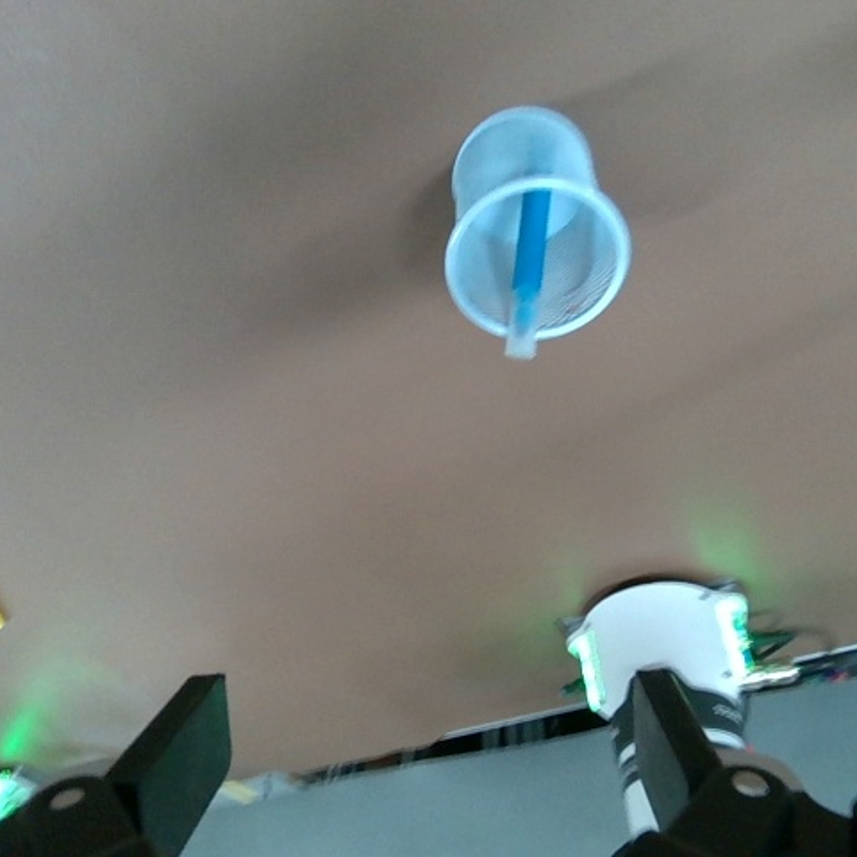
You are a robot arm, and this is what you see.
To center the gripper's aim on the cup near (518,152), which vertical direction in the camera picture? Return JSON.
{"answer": "up"}
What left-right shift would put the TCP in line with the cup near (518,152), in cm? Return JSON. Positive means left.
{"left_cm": -3.4}
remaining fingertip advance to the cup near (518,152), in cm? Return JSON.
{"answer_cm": 21.2}
